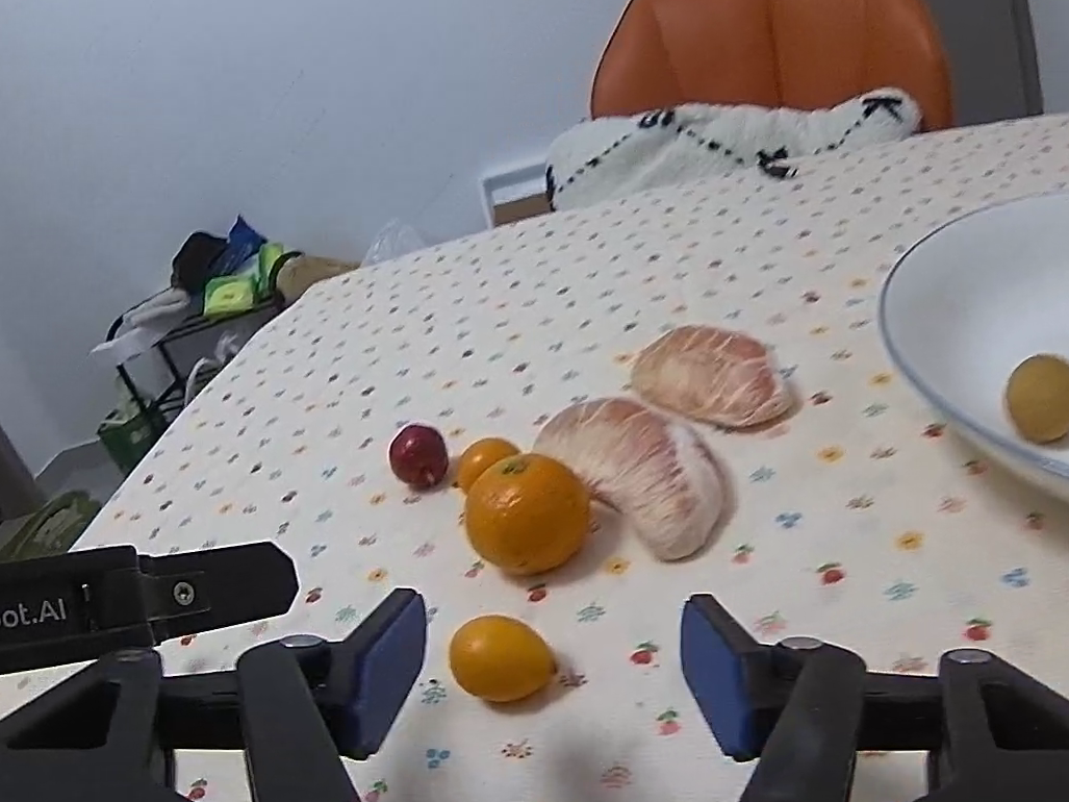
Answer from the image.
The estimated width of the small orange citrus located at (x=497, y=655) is three centimetres.
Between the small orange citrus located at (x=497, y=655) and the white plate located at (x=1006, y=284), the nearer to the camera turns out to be the small orange citrus.
